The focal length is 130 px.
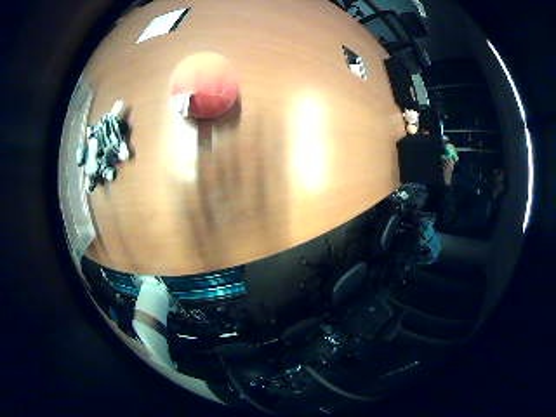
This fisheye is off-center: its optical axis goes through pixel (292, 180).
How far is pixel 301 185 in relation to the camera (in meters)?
0.338

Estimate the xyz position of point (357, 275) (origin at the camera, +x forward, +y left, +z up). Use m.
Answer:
(1.023, -0.635, -0.971)

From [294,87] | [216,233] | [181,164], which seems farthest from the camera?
[294,87]

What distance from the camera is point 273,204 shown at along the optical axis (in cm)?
30.3

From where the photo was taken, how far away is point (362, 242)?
2.007 m

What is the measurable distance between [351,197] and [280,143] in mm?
327

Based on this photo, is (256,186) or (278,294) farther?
(278,294)

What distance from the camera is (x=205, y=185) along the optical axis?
0.226m

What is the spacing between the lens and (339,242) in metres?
1.664

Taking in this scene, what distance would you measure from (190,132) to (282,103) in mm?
217

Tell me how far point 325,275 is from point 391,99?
2.073 metres

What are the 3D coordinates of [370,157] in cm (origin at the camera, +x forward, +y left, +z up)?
(50.8, -33.4, 9.1)

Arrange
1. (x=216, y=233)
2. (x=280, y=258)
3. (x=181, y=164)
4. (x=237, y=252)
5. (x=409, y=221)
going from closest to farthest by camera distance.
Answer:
1. (x=181, y=164)
2. (x=216, y=233)
3. (x=237, y=252)
4. (x=280, y=258)
5. (x=409, y=221)

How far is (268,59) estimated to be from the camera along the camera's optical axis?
0.848 ft

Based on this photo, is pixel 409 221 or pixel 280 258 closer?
pixel 280 258

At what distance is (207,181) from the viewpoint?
0.227 metres

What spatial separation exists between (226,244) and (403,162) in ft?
3.204

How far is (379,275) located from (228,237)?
1.802 m

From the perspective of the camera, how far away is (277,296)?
125.4 cm

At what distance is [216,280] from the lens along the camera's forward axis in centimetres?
27.7

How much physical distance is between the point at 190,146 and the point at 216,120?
2.86 inches

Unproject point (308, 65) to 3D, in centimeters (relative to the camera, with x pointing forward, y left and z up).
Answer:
(31.9, -4.6, 34.8)

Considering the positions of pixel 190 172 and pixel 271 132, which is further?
pixel 271 132
